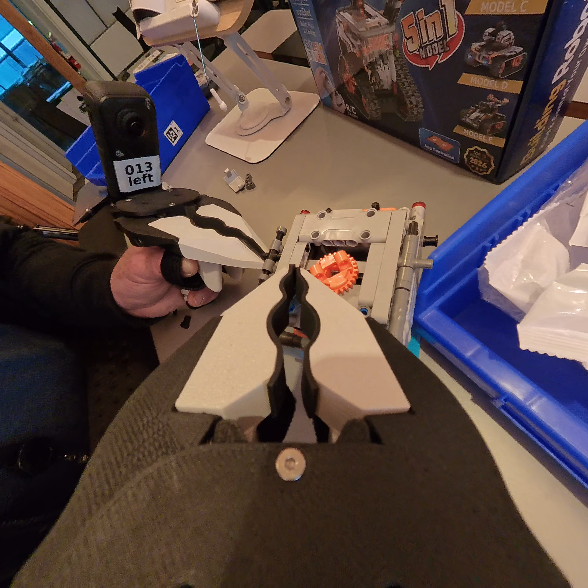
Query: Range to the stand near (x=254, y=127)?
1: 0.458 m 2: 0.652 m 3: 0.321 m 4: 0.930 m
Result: 1
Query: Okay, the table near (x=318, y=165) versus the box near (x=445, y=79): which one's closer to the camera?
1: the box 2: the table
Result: 1
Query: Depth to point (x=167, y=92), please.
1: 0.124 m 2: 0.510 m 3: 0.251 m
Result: 2
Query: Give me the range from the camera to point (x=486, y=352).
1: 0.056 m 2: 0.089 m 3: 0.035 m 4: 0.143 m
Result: 4
